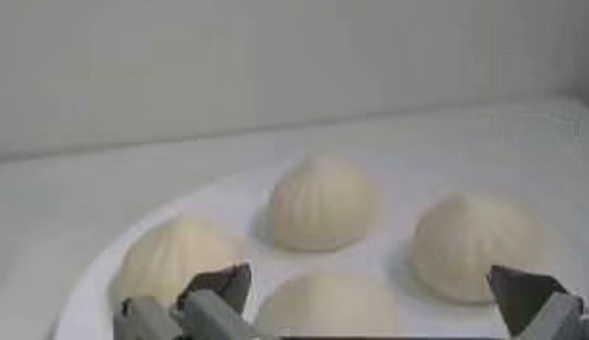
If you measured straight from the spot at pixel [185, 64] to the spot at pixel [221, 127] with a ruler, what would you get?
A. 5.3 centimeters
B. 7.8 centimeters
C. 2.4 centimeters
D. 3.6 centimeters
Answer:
B. 7.8 centimeters
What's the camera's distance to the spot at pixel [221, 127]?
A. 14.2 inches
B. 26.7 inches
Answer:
B. 26.7 inches
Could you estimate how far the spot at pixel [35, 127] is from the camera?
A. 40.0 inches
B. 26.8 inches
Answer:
B. 26.8 inches
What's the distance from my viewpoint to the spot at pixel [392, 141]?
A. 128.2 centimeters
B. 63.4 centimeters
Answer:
B. 63.4 centimeters
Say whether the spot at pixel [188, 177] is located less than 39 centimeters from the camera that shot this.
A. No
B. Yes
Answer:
A. No
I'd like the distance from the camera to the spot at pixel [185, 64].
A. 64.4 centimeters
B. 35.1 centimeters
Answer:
A. 64.4 centimeters
